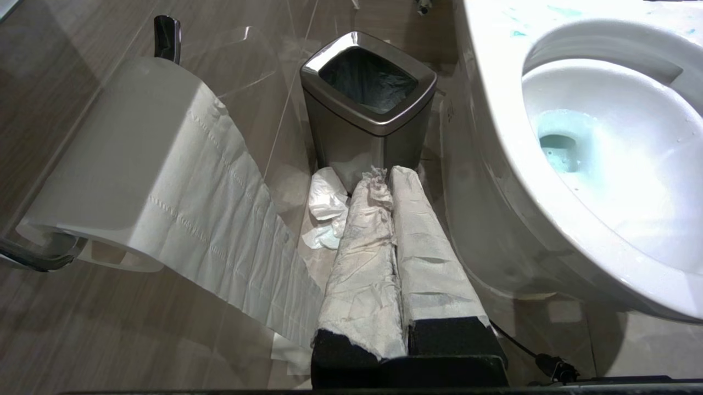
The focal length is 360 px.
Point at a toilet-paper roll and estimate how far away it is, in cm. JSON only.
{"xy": [155, 190], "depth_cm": 17.8}
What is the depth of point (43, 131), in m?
0.21
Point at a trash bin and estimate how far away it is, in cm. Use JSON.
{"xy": [367, 84], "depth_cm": 76.1}
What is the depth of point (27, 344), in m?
0.22
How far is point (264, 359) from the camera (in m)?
0.66
